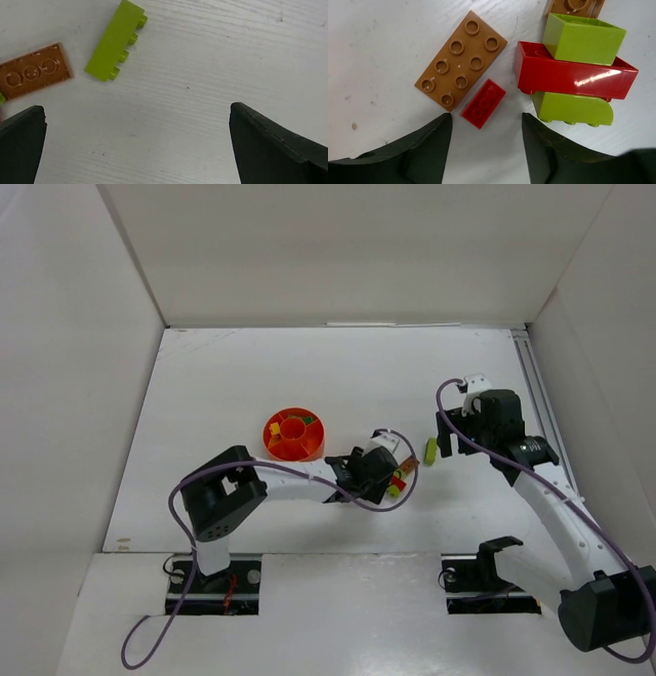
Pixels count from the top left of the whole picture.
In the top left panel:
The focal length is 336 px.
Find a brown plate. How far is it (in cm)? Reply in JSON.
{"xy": [31, 71], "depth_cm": 27.9}
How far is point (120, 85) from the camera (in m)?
0.288
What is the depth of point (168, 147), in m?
0.293
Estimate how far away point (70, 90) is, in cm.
28.8
